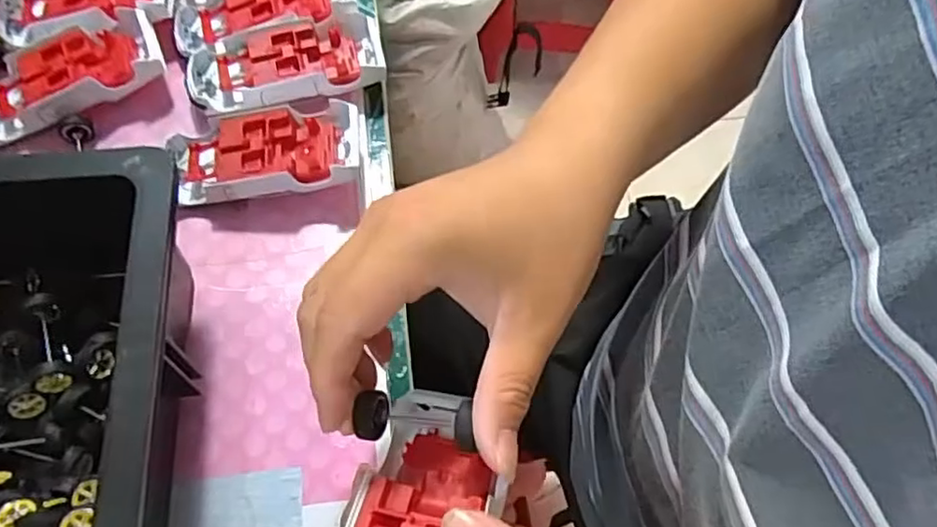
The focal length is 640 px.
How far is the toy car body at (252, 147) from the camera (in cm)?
40.8
